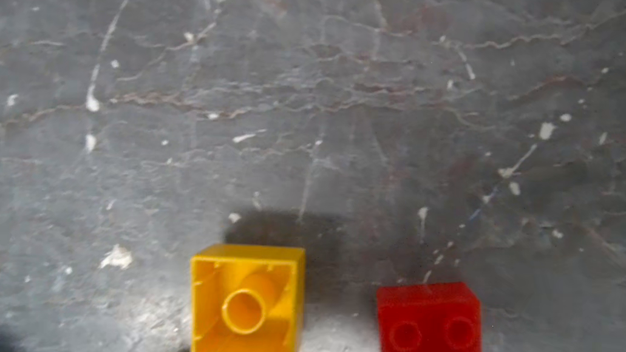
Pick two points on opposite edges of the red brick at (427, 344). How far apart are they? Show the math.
True size ≈ 3.1 cm
Opposite edges: (380, 346), (482, 342)
Size in the image = sqrt((482 - 380)^2 + (346 - 342)^2) = 102 px
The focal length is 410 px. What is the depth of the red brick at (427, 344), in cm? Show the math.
Distance = focal length * true size / size in the image = 410 * 3.1 / 102 = 12.5 cm
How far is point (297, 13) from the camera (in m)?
0.135
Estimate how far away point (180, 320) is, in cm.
14.8
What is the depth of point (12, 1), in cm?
13.7
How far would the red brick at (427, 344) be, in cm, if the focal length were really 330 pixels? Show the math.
Distance = focal length * true size / size in the image = 330 * 3.1 / 102 = 10.0 cm
